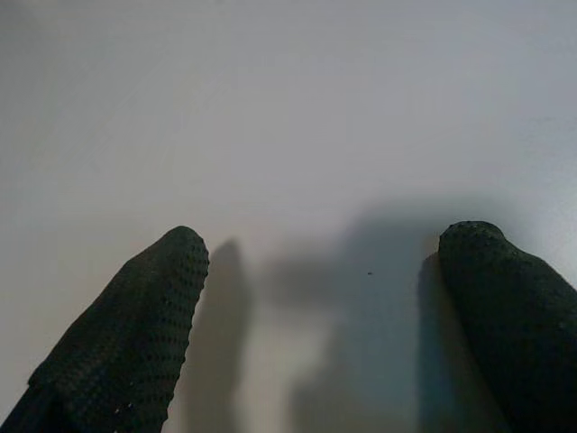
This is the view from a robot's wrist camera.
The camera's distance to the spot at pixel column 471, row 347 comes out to 3 in.
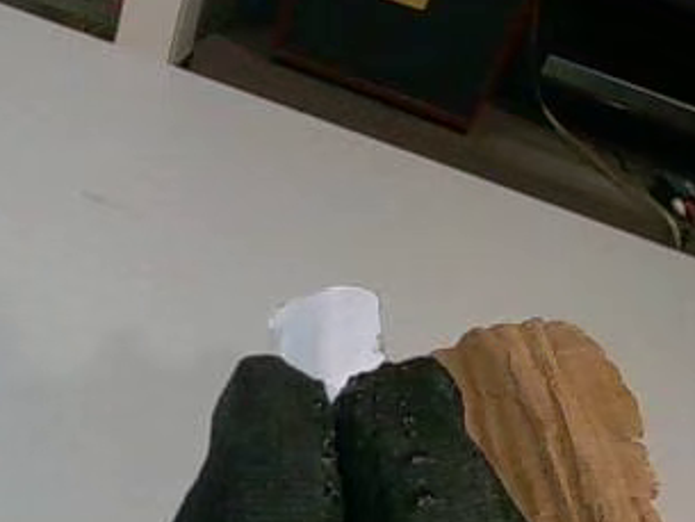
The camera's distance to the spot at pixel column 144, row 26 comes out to 38 in.
